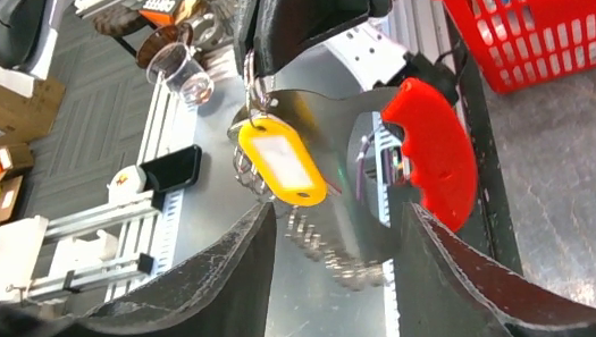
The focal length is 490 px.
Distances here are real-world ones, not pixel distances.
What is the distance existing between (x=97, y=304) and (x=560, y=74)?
0.766 m

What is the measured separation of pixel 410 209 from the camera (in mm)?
135

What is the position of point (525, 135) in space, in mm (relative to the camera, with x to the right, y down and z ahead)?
(277, -40, 571)

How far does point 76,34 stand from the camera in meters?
3.277

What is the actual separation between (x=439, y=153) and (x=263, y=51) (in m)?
0.071

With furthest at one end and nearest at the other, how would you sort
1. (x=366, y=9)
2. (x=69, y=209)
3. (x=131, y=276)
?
(x=69, y=209) → (x=131, y=276) → (x=366, y=9)

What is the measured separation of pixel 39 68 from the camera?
1.704 feet

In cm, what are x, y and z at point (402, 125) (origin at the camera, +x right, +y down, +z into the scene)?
(3.7, -1.5, 16.8)

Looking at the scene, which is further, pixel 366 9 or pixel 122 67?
pixel 122 67

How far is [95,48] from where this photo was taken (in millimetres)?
3048

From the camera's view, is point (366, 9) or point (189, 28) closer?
point (366, 9)

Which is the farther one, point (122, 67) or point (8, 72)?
point (122, 67)

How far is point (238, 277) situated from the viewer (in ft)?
0.318

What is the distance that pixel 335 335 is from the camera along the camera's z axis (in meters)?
0.576

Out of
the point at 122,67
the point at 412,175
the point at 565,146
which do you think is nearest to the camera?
the point at 412,175

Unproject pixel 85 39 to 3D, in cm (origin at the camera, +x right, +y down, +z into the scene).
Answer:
(-132.3, -81.5, 317.7)

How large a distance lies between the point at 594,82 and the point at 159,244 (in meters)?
0.661

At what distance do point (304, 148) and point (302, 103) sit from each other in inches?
0.68

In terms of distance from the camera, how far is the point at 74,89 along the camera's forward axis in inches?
115.22

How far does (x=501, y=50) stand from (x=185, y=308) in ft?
1.751

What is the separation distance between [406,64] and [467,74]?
0.624 feet

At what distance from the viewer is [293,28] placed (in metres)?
0.175

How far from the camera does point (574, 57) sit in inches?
21.22
